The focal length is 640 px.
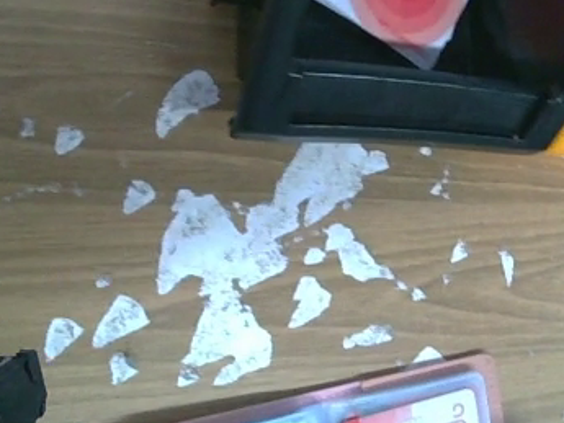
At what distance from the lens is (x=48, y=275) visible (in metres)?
0.196

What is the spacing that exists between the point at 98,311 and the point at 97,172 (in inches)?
1.66

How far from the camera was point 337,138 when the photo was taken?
0.200 meters

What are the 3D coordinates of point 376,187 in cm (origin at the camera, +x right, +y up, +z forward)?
(3.6, 0.9, 23.8)

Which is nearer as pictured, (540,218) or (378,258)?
(378,258)

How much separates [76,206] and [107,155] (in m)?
0.018

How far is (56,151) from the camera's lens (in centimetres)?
19.9

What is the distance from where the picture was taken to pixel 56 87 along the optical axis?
0.659ft

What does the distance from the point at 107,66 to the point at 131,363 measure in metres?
0.093

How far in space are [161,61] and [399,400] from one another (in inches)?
5.57

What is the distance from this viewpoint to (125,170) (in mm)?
206

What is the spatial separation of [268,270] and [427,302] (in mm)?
64

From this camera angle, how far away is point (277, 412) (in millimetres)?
216

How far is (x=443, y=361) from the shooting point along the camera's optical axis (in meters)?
0.242

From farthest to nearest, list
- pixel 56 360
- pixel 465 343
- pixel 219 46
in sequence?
pixel 465 343 → pixel 219 46 → pixel 56 360

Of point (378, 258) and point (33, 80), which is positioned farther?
point (378, 258)

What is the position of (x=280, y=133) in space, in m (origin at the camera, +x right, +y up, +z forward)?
(0.000, 0.024, 0.191)

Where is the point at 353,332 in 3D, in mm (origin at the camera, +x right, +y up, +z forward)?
(26, -43, 230)

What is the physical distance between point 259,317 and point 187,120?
0.229ft

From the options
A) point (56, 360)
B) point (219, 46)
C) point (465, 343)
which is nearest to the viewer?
point (56, 360)

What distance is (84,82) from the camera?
0.204 metres

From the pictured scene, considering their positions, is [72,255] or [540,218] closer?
[72,255]

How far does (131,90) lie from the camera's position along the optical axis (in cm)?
20.9
